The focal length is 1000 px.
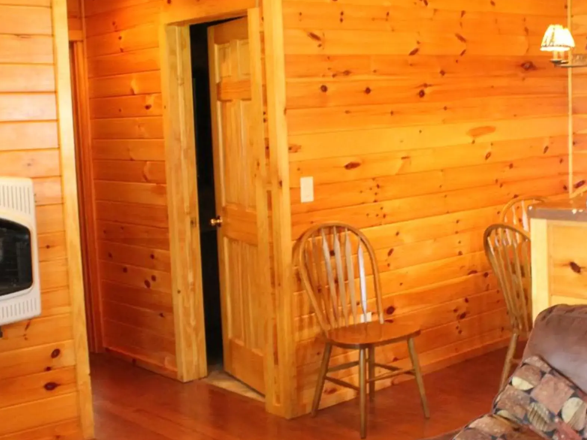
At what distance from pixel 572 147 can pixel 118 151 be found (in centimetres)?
276

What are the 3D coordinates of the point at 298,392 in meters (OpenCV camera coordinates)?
(0.03, 0.83, 4.79)

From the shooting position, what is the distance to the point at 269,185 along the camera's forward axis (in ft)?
15.5

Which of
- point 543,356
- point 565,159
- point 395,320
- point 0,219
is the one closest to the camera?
point 543,356

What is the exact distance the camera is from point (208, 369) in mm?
5632

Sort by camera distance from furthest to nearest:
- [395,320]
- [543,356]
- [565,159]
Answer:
[565,159] → [395,320] → [543,356]

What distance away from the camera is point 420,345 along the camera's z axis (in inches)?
213

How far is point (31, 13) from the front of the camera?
4.21 metres

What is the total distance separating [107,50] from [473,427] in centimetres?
374

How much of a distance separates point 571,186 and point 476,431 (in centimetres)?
384

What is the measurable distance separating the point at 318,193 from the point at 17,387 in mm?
1622

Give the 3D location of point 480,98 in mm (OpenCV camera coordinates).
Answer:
(1037, -672, 5567)

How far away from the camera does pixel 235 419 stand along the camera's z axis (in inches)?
188

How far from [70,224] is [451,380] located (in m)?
2.17

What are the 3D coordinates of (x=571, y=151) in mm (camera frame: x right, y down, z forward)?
(1721, -427, 6186)

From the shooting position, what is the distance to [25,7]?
13.8 feet

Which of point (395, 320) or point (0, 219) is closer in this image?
point (0, 219)

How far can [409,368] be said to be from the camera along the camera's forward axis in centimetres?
523

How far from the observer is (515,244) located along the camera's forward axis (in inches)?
185

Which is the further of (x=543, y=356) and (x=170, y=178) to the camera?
(x=170, y=178)

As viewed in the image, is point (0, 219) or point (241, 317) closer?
point (0, 219)

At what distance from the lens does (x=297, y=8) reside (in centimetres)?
461

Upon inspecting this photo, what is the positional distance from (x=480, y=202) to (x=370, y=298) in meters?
0.97
